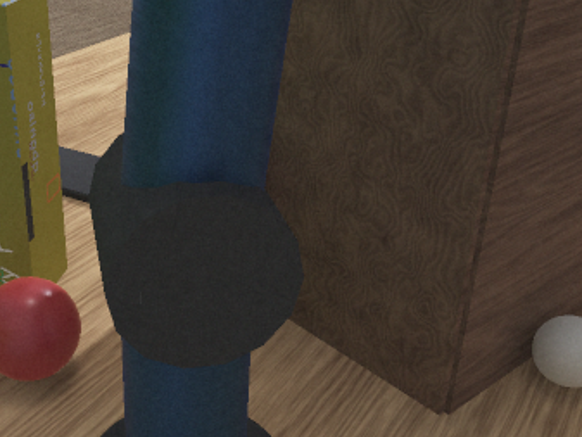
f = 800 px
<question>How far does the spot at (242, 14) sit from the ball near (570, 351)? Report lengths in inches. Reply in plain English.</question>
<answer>Roughly 12.7 inches.</answer>
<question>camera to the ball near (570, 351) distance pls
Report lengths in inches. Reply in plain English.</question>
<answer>19.2 inches from the camera.</answer>
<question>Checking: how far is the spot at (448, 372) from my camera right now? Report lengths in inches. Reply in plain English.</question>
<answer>It's roughly 18.3 inches from the lens.</answer>
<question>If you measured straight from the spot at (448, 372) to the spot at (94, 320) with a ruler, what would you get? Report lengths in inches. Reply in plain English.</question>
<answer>Close to 9.1 inches.</answer>
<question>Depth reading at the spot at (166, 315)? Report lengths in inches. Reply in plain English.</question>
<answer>Around 11.4 inches.</answer>
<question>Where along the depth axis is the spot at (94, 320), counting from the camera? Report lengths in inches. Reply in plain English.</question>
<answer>Its depth is about 21.0 inches.</answer>
